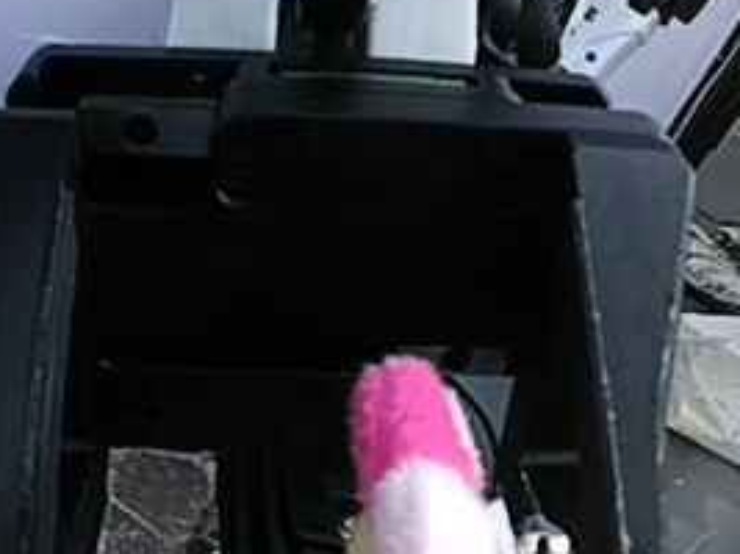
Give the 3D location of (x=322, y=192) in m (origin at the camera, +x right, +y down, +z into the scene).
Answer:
(-0.007, -0.013, 0.143)

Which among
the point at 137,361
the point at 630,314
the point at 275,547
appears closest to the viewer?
the point at 630,314

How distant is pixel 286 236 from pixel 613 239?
0.051 metres

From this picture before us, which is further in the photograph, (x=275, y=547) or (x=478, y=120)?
(x=275, y=547)

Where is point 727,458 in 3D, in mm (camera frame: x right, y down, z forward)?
(330, 169, 829)

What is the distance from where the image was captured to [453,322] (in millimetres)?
162

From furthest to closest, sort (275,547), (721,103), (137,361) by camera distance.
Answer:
(721,103) > (275,547) > (137,361)

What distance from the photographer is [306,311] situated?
158 mm

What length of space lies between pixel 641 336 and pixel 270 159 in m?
0.059

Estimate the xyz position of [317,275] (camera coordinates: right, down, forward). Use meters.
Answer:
(-0.009, 0.000, 0.154)

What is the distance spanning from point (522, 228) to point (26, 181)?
2.99 inches

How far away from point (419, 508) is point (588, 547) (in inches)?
1.85

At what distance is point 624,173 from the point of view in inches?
5.21

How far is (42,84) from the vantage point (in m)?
0.144

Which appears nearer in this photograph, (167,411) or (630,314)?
(630,314)

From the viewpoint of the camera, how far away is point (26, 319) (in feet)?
0.361

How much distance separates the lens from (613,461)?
10.9 cm

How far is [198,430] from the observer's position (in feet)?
0.546

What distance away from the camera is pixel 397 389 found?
0.283 feet

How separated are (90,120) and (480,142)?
0.060 m

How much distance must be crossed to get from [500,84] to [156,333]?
0.070 metres

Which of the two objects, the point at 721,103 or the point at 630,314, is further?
the point at 721,103

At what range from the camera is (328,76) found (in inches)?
5.80
